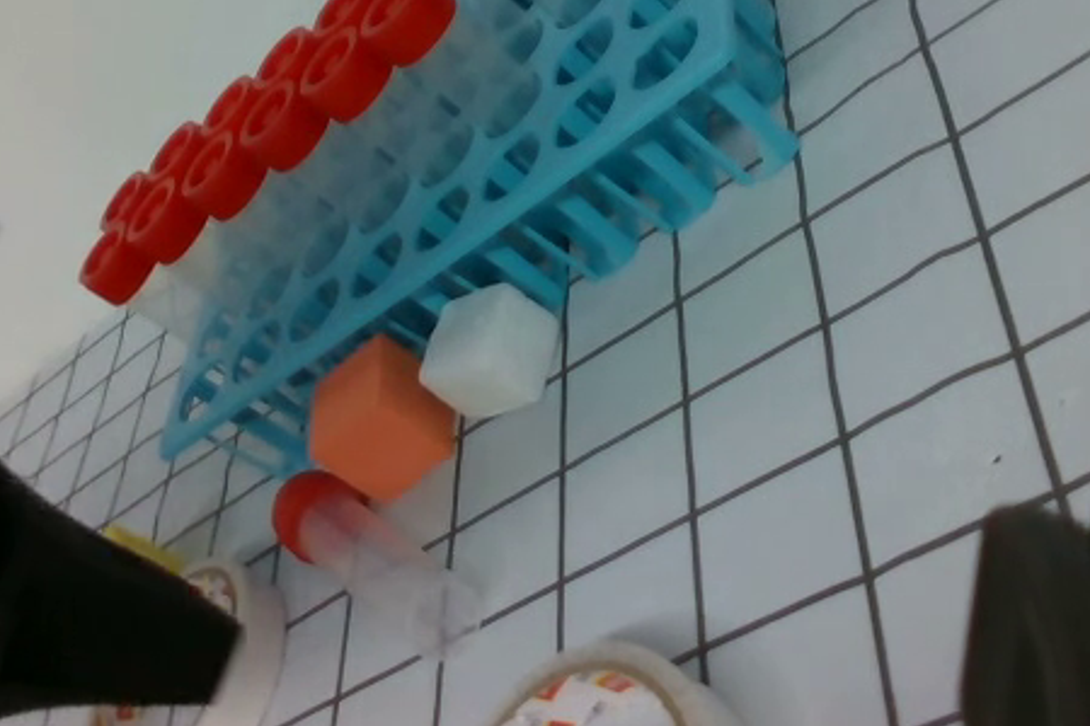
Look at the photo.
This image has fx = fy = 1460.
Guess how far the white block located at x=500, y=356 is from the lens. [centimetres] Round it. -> Roughly 43 centimetres from the viewpoint.
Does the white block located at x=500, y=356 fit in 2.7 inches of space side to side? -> Yep.
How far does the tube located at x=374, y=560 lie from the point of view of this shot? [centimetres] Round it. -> It's about 42 centimetres away.
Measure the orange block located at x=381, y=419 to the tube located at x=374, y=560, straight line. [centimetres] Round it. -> Roughly 4 centimetres in a straight line.
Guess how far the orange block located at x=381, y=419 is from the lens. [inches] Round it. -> 17 inches or so.
